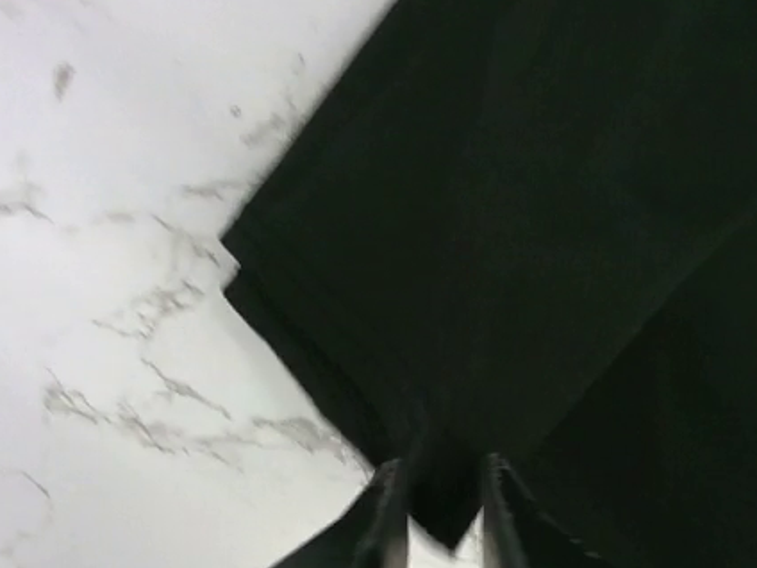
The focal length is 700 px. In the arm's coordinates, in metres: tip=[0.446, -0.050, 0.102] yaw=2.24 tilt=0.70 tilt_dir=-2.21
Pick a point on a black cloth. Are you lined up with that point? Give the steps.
Black cloth: at (648, 227)
Where the gripper would land if lowered vertically: (499, 395)
Gap right in the picture ≈ 0.045 m
Gap up in the picture ≈ 0.052 m
Picture right, in the arm's axes = (cos(yaw), sin(yaw)) = (cos(2.24), sin(2.24)) = (-0.620, 0.784)
Picture up, in the arm's axes = (-sin(yaw), cos(yaw)) = (-0.784, -0.620)
Move = gap right × picture right + gap up × picture up = 0.045 × (-0.620, 0.784) + 0.052 × (-0.784, -0.620) = (-0.069, 0.003) m
New position = tip + move = (0.446, -0.050) + (-0.069, 0.003) = (0.377, -0.047) m
Distance to move = √((-0.069)² + 0.003²) = 0.069 m
Lined up (within 0.02 m)? 0.069 ≥ 0.02, so no
